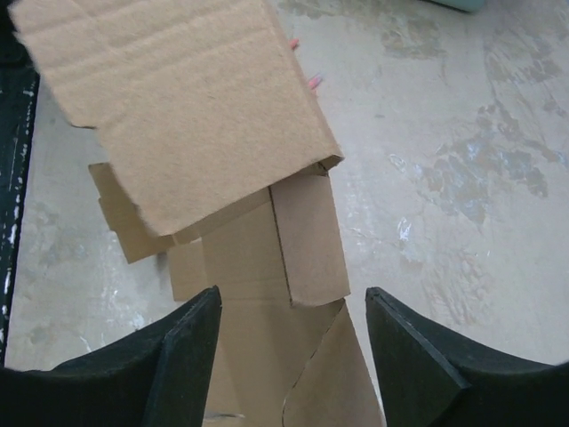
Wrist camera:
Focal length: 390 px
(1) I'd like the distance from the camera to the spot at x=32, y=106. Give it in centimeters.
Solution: 42.2 cm.
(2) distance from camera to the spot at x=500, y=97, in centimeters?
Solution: 45.5 cm.
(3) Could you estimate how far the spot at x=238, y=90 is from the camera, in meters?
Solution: 0.088 m.
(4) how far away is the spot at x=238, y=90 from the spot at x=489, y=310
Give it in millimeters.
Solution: 340 mm.
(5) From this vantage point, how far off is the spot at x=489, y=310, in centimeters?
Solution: 34.1 cm.
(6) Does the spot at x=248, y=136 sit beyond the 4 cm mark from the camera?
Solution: Yes.
